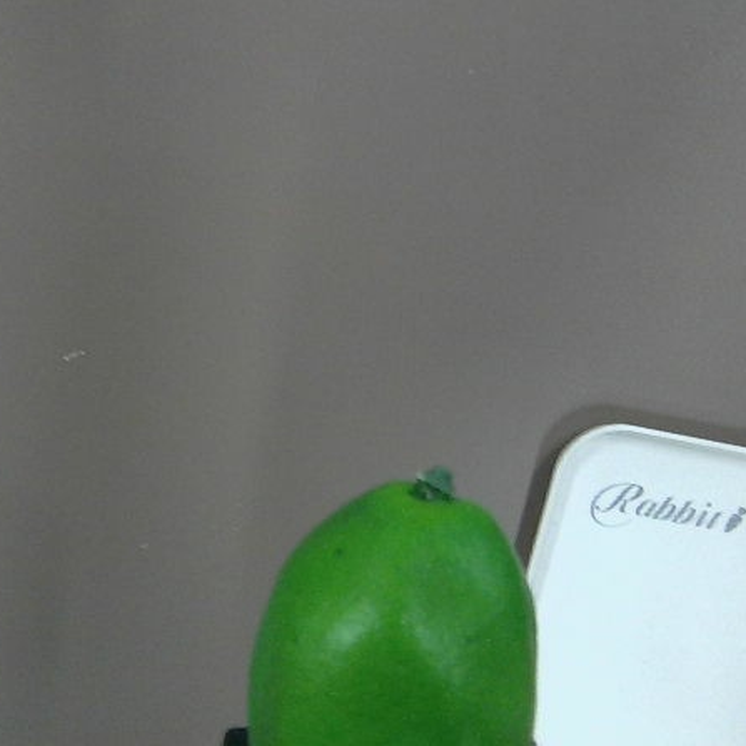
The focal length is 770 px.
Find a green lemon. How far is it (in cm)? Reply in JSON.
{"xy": [398, 638], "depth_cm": 13.1}
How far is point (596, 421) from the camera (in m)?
0.44
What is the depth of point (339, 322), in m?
0.43
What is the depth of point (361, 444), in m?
0.44
